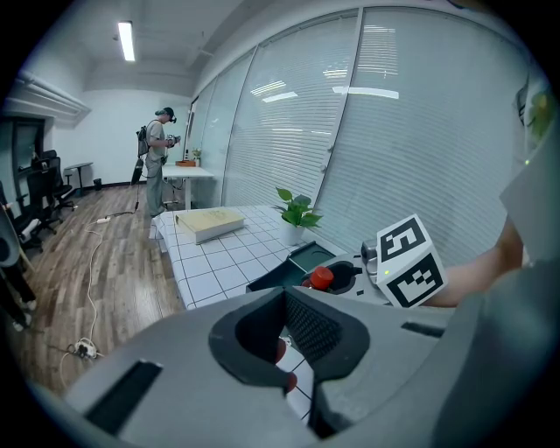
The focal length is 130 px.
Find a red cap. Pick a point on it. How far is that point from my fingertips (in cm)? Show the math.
Where the fingertips would meet: pixel (290, 284), depth ≈ 11.0 cm
Red cap: pixel (321, 277), depth ≈ 17.4 cm
Forward = object depth − fingertip depth = 17.4 − 11.0 = 6.4 cm
Right of the fingertips ≈ 4.9 cm
Down from the fingertips ≈ 2.3 cm
Total distance = √(forward² + right² + down²) = √(6.4² + 4.9² + 2.3²) = 8.4 cm
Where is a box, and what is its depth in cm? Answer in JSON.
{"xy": [302, 258], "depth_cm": 34.4}
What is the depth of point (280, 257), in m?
0.43
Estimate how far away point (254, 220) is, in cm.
63.2
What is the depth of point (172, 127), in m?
2.44
